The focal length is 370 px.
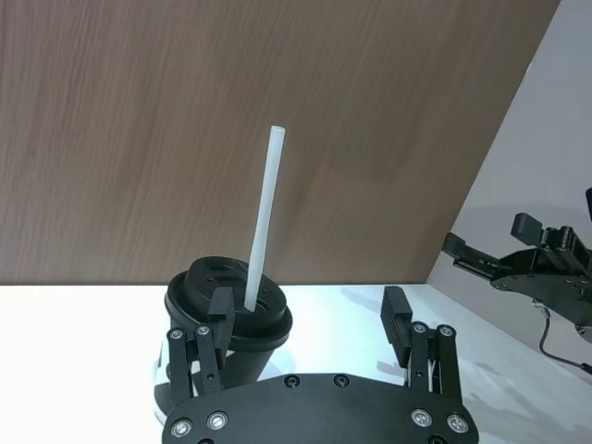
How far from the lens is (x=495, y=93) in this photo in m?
0.699

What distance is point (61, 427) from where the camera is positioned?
231 millimetres

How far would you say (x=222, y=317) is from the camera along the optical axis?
16.7 cm

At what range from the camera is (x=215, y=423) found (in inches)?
4.51

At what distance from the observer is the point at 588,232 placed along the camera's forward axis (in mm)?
636

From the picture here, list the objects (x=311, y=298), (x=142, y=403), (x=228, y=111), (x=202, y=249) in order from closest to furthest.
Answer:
1. (x=142, y=403)
2. (x=228, y=111)
3. (x=202, y=249)
4. (x=311, y=298)

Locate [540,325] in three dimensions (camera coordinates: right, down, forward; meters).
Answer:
(0.475, 0.196, 0.697)

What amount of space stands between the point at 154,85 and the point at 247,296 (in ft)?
0.727

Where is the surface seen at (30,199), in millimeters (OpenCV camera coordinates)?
(-226, -21, 307)

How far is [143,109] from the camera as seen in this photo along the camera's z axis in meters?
0.332

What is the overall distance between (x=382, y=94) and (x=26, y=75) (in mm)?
413

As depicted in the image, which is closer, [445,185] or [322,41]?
[322,41]

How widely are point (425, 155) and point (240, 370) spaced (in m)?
0.544

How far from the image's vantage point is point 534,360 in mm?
664

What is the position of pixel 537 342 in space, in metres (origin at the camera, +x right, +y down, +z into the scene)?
(0.473, 0.232, 0.701)

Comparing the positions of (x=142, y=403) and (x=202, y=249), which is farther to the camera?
(x=202, y=249)

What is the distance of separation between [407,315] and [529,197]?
0.687 metres

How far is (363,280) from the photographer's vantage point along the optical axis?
0.707 m

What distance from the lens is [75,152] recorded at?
0.313 meters

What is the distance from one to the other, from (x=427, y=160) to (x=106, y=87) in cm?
53.1

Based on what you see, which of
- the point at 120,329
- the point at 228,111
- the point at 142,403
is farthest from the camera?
the point at 228,111

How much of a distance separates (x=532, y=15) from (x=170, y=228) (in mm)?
736

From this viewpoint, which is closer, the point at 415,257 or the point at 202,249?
the point at 202,249
